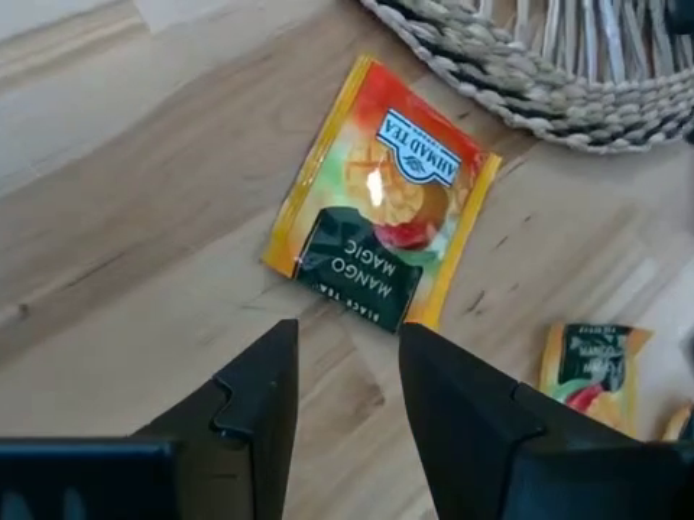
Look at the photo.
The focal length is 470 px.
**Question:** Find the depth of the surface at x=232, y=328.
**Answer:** 13.1cm

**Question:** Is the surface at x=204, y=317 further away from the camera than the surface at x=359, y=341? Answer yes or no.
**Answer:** no

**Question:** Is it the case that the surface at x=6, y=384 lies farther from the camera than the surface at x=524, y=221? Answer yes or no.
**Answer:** no

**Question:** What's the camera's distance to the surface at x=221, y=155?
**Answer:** 12.9cm

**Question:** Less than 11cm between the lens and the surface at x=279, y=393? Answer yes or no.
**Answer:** yes

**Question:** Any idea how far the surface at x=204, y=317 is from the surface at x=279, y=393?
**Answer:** 6.2cm

